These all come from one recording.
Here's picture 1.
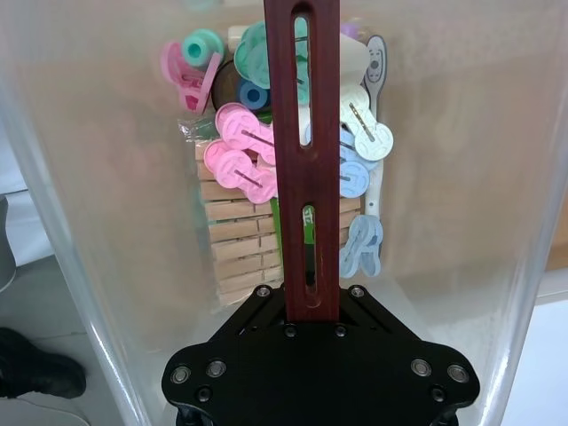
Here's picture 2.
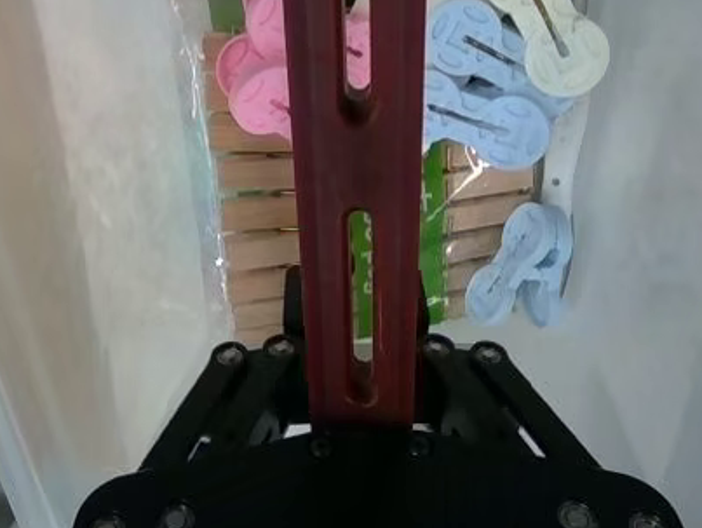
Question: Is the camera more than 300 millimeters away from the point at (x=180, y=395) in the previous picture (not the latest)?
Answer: no

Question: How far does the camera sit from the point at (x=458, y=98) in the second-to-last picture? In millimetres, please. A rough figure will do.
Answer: Roughly 288 millimeters.

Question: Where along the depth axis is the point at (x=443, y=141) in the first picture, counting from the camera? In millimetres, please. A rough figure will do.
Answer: The depth is 300 millimeters.

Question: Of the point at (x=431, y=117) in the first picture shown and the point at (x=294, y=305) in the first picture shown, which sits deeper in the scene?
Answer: The point at (x=431, y=117) in the first picture shown, it's more distant.

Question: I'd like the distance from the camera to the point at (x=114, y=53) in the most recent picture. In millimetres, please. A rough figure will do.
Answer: Estimated at 241 millimeters.

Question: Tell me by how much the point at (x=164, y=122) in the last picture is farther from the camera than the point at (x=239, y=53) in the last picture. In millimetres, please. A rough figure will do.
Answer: 37 millimeters.

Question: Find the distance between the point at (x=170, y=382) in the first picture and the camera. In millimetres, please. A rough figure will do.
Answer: It's 107 millimeters away.

